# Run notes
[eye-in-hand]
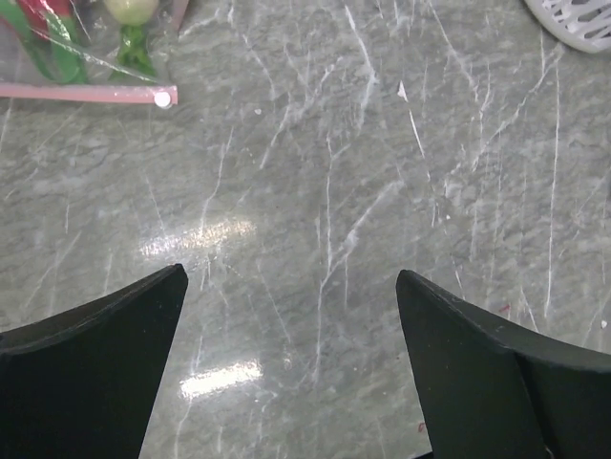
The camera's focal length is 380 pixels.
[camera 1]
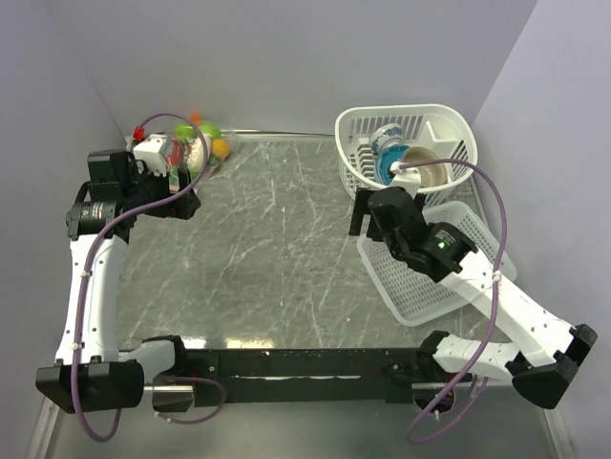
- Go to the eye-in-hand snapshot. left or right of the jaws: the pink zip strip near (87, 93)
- left
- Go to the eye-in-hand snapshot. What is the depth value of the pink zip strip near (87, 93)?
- 35.9 centimeters
